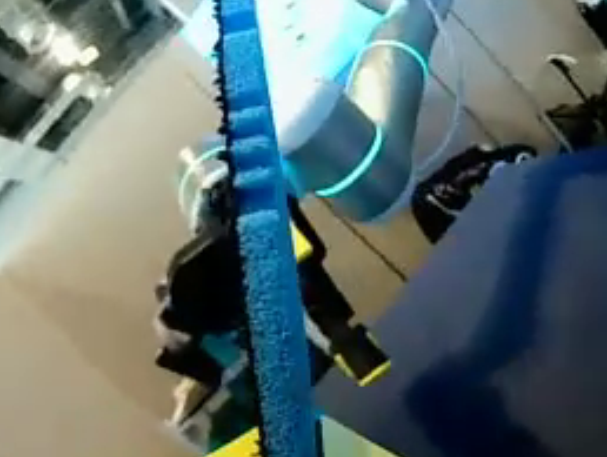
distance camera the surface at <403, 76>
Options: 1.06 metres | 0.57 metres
0.57 metres
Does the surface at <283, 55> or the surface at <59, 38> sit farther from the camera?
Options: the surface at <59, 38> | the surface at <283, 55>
the surface at <59, 38>
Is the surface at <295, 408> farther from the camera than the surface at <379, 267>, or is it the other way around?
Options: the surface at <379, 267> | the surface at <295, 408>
the surface at <379, 267>
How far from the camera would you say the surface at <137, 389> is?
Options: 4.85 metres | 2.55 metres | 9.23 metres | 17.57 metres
2.55 metres
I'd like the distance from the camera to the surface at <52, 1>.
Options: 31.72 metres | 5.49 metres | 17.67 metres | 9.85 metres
5.49 metres
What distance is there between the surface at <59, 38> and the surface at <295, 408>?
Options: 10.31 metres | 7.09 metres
7.09 metres
